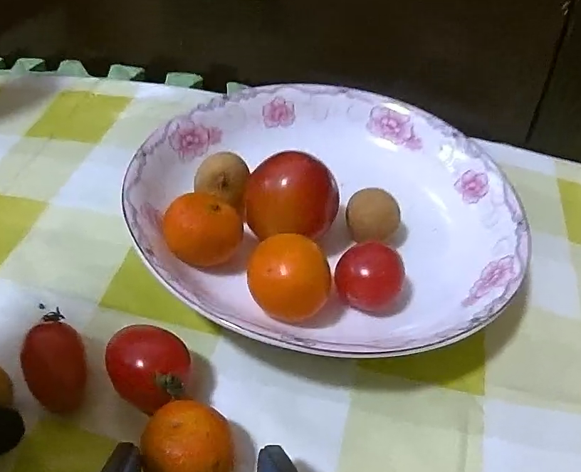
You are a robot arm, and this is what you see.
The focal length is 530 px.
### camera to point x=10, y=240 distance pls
241mm.

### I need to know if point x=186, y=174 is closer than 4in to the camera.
No.

